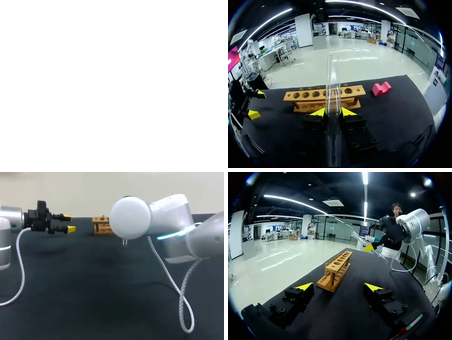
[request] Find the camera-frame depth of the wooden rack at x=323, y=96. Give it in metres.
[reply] 0.187 meters
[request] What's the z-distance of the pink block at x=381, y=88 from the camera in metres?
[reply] 0.258 meters
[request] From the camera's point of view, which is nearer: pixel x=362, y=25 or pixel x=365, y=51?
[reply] pixel x=365, y=51
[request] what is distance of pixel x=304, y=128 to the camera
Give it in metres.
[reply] 0.069 meters
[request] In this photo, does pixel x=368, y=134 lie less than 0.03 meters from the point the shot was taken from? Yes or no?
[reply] no
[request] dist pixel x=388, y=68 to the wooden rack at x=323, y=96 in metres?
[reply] 2.650 meters
